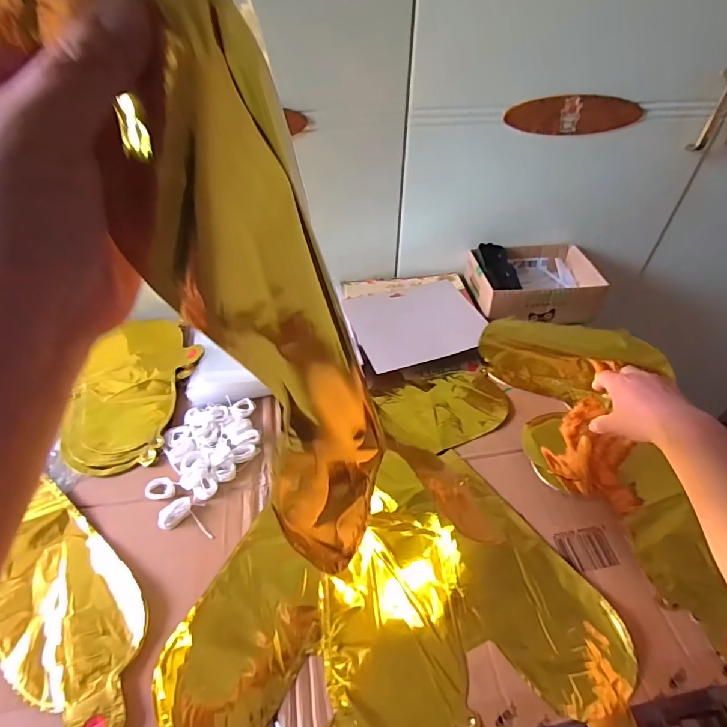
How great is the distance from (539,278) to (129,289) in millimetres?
707

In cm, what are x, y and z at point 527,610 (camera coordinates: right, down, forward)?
(15.4, 23.2, 42.2)

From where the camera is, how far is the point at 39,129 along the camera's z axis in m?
0.129

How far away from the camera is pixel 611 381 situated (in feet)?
1.681

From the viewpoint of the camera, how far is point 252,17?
85.2 centimetres

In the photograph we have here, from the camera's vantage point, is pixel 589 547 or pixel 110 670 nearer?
pixel 110 670

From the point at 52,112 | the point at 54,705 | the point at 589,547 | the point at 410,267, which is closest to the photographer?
the point at 52,112

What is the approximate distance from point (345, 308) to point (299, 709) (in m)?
0.487

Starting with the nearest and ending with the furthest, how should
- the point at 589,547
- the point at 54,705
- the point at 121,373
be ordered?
the point at 54,705 < the point at 589,547 < the point at 121,373

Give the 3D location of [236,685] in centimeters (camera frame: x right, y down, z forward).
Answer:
(-10.8, 27.3, 38.2)

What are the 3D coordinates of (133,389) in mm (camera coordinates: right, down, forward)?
(-318, 35, 619)

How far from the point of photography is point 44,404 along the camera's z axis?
0.159m

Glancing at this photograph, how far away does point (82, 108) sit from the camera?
0.452ft

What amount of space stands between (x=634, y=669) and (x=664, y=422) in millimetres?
218

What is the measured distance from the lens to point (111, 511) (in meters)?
0.493

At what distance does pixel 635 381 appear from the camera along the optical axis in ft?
1.582

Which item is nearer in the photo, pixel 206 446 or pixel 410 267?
pixel 206 446

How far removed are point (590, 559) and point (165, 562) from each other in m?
0.426

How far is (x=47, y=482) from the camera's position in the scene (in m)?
0.514

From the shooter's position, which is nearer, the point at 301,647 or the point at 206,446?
the point at 301,647

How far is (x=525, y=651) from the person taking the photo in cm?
40.0

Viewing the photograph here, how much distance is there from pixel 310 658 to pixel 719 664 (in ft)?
1.183

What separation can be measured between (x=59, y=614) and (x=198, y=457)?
18.5 centimetres
